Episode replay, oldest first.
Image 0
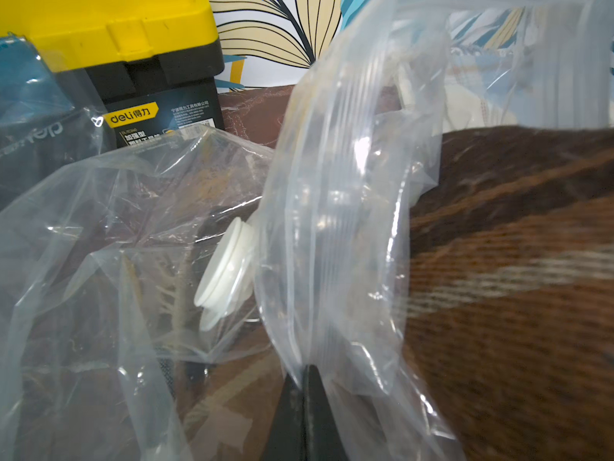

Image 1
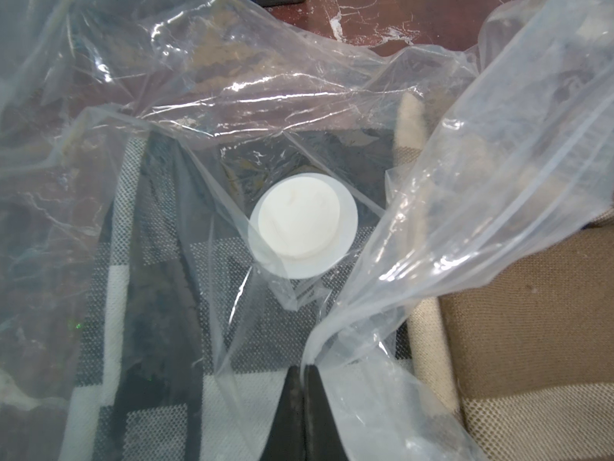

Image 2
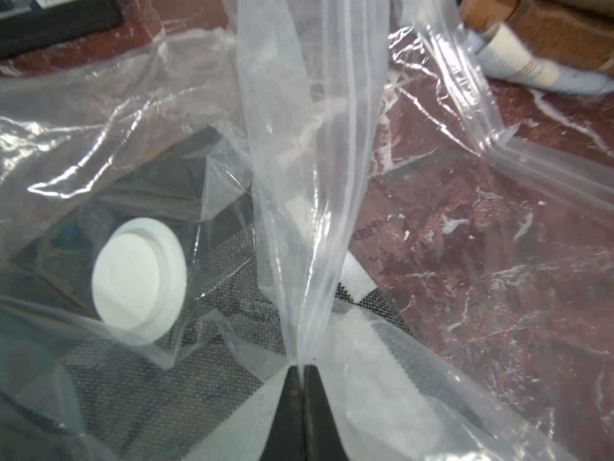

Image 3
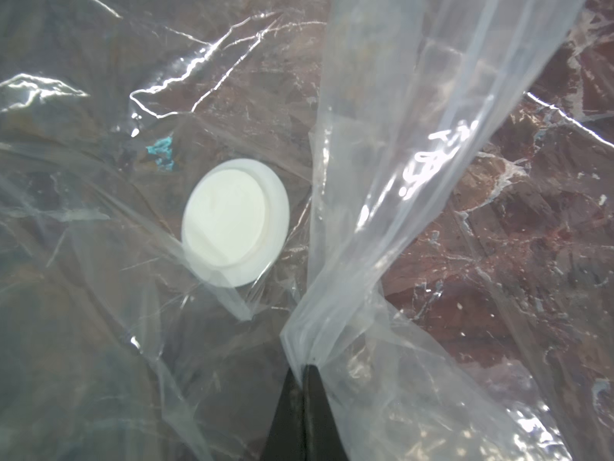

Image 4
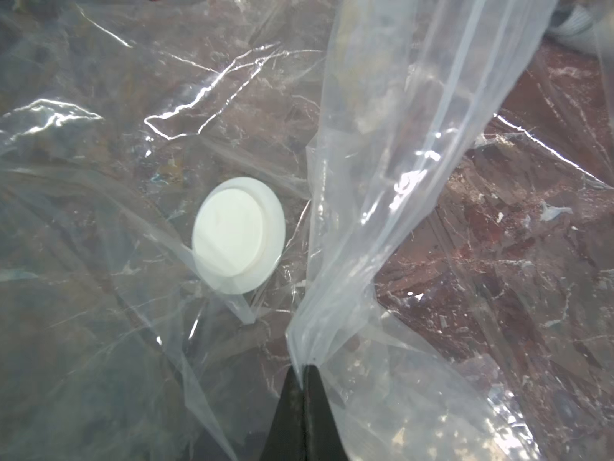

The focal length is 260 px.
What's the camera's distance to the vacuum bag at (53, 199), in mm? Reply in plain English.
It's 165 mm away.

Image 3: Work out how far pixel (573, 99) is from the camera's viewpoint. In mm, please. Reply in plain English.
Maybe 185 mm.

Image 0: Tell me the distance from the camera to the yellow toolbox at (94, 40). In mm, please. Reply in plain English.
The depth is 209 mm.

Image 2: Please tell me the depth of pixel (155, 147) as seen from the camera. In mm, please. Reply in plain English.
Looks like 205 mm.

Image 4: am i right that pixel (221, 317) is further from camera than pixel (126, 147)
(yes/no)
no

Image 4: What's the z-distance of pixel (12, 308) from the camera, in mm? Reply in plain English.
Roughly 145 mm from the viewpoint.

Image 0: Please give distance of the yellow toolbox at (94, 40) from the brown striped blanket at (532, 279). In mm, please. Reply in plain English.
Somewhere around 318 mm.

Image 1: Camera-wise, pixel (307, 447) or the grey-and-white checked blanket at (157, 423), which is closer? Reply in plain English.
Pixel (307, 447) is nearer the lens.

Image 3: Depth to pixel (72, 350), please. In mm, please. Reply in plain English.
Close to 127 mm.

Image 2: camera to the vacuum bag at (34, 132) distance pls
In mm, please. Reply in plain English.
Roughly 201 mm from the viewpoint.

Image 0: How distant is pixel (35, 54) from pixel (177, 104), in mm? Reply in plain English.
Estimated: 111 mm.

